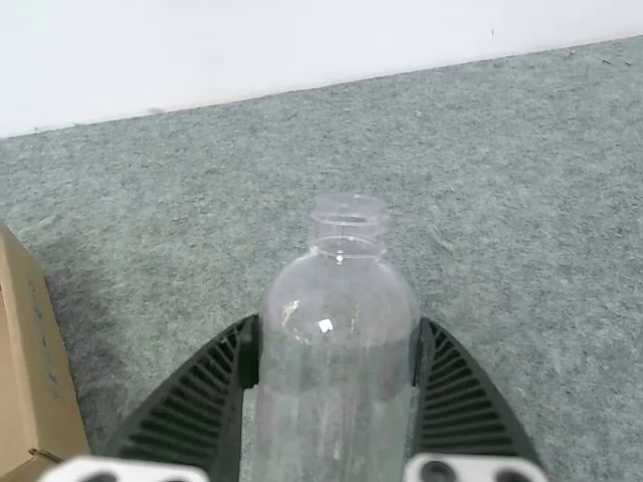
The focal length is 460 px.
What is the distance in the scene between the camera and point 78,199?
320 mm

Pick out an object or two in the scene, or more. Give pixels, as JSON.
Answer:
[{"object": "open-necked bottle", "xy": [337, 302]}]

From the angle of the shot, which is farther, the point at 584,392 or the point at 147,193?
the point at 147,193

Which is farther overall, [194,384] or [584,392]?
[584,392]

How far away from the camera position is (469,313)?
243 millimetres

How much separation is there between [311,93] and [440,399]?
0.313 m

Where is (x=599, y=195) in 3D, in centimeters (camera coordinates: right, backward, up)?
(17.3, -28.1, 2.7)

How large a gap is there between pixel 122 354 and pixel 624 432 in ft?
0.823

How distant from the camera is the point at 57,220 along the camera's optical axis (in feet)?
1.015

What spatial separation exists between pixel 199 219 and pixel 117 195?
68 millimetres

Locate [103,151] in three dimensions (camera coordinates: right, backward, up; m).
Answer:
(-0.164, -0.349, 0.067)

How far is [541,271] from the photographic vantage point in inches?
10.00

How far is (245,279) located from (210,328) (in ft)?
0.113

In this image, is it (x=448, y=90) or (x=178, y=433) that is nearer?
(x=178, y=433)

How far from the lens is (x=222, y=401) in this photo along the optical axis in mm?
98

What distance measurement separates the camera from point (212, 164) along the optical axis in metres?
0.327

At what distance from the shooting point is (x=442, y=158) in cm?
31.2

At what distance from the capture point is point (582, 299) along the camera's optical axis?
9.51 inches
